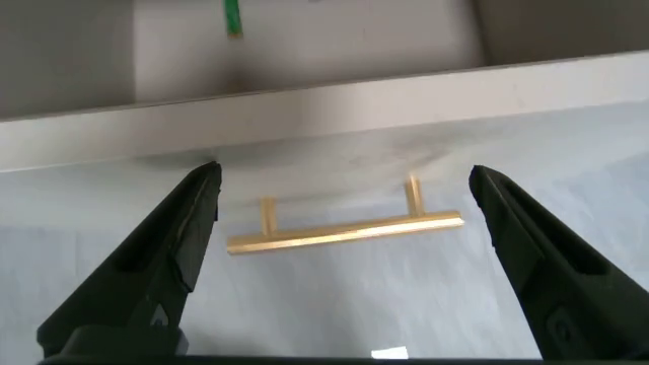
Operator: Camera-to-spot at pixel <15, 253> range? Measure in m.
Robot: 0.644 m.
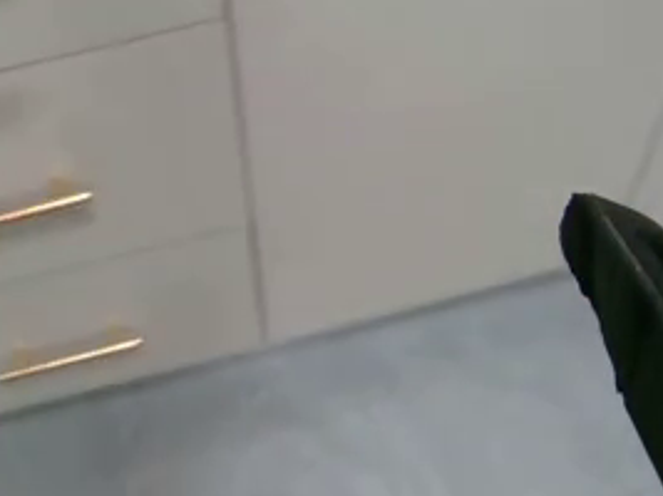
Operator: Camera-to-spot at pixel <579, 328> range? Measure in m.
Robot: 1.080 m.
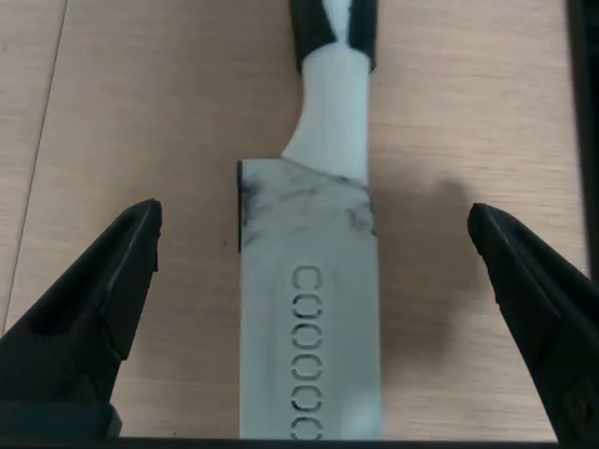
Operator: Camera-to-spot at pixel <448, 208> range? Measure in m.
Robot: 0.176 m.
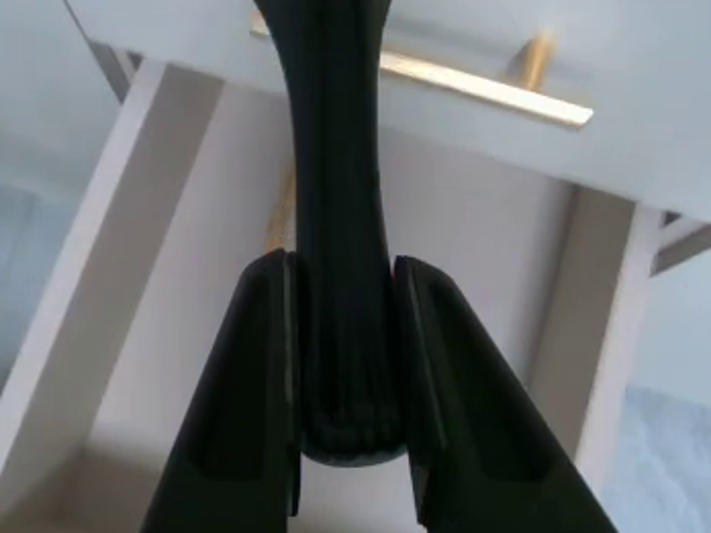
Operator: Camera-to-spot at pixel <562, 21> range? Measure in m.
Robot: 0.272 m.
